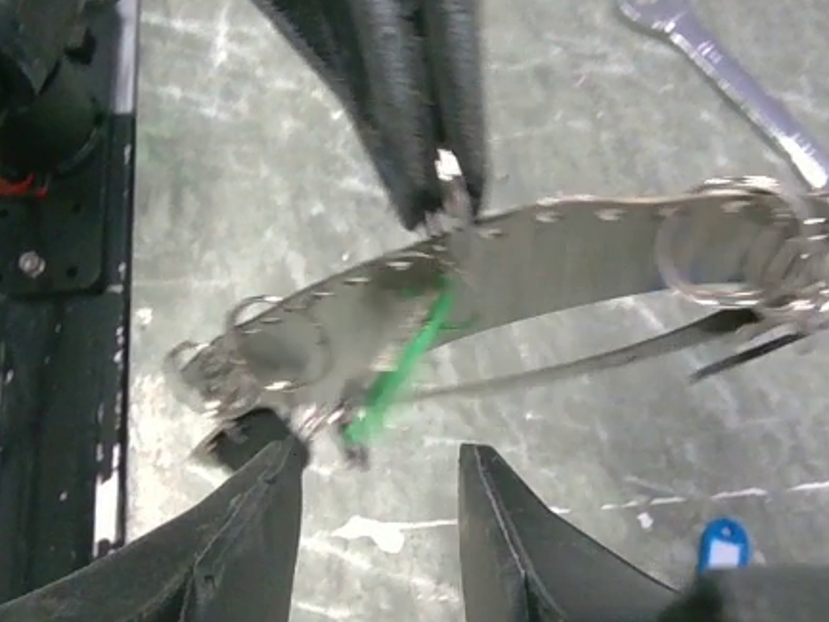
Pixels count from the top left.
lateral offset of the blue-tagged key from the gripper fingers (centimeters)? right by 15.5 cm
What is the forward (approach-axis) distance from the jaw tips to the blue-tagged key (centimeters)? 11.0 cm
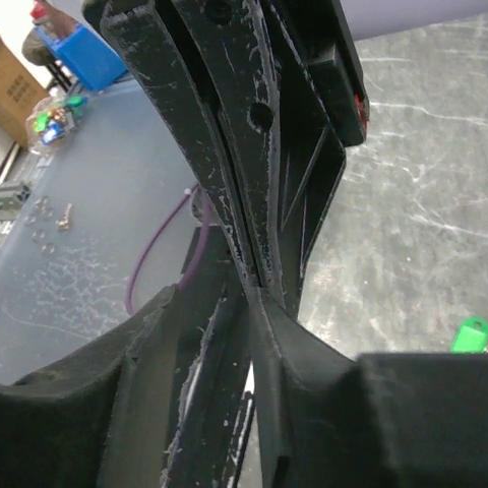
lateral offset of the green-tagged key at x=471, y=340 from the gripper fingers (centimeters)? right by 19.4 cm
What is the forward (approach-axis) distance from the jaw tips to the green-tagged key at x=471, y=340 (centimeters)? 8.3 cm
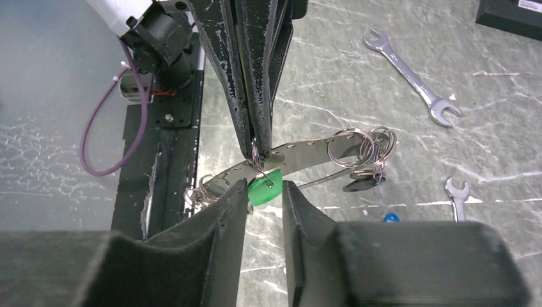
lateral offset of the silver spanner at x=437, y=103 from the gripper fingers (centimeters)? right by 27.6 cm
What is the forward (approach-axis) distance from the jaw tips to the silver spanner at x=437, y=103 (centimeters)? 28.0 cm
